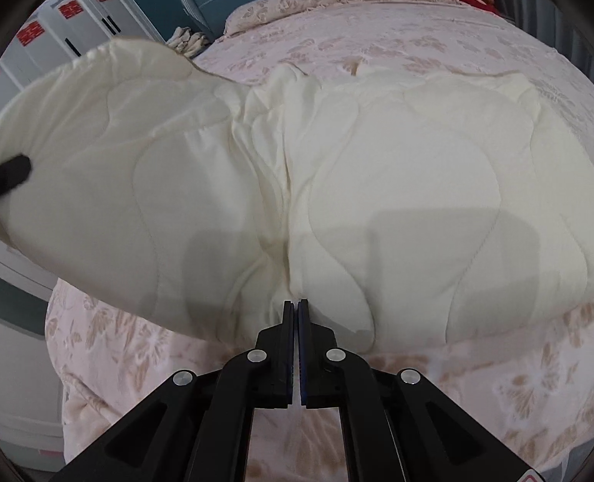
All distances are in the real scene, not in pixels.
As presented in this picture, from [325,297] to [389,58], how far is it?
1.324ft

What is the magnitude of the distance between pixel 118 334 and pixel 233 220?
0.700 feet

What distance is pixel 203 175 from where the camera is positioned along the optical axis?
0.461 ft

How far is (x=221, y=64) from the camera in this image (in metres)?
0.591

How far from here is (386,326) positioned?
0.118m

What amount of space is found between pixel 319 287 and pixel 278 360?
0.054 m

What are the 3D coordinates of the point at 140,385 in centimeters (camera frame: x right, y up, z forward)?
(-15.5, -14.0, 16.4)

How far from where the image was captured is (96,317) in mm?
231

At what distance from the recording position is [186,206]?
0.128 metres

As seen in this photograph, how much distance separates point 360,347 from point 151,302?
0.380 ft

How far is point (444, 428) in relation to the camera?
0.041m

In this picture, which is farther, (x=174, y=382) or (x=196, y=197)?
(x=196, y=197)

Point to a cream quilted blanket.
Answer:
(410, 192)

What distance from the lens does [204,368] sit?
0.155 metres

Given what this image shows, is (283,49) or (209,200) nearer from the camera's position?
(209,200)

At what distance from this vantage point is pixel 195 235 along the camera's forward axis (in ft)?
0.410

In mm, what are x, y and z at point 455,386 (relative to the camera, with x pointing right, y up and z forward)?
(95, -85, 98)

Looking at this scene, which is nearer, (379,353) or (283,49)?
(379,353)
